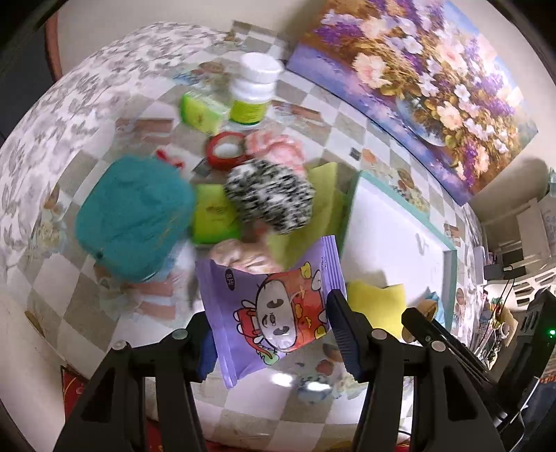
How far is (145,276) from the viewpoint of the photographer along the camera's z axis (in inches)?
4.48

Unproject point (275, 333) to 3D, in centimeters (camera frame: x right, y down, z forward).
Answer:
(-0.1, 4.6, 9.6)

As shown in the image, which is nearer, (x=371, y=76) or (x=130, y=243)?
(x=130, y=243)

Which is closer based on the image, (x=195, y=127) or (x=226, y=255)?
(x=226, y=255)

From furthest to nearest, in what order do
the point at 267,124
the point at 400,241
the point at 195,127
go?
the point at 400,241 → the point at 267,124 → the point at 195,127

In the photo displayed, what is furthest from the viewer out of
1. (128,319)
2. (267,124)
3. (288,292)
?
(267,124)

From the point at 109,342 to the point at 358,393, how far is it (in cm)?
30.4

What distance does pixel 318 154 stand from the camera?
0.956ft

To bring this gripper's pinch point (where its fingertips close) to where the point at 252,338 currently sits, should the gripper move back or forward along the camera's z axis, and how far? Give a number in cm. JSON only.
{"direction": "back", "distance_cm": 3.8}

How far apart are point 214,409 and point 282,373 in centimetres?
8.4

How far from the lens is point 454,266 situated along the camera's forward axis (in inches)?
12.49

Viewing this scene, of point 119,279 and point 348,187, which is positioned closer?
point 119,279

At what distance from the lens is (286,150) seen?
0.215 meters

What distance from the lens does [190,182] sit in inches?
8.62

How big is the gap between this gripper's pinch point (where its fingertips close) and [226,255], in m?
0.067

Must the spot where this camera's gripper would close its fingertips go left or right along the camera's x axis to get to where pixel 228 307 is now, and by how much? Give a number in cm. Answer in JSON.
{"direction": "left", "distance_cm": 2.2}

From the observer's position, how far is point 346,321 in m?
0.085

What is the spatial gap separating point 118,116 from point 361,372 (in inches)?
14.58

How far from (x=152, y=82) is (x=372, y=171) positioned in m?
0.406

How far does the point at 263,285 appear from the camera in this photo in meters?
0.101

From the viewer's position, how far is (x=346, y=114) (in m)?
0.348

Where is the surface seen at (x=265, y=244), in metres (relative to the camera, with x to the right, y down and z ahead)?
(-0.012, 0.005, 0.215)

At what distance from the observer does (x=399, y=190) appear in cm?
33.7

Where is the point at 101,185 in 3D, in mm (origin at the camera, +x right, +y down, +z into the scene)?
(-123, -37, 108)

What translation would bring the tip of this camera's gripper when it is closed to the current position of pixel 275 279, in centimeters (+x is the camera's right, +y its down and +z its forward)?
(0.0, -1.5, -2.7)

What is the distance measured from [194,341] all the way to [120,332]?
0.507 feet

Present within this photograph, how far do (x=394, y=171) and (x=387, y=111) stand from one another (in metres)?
0.142
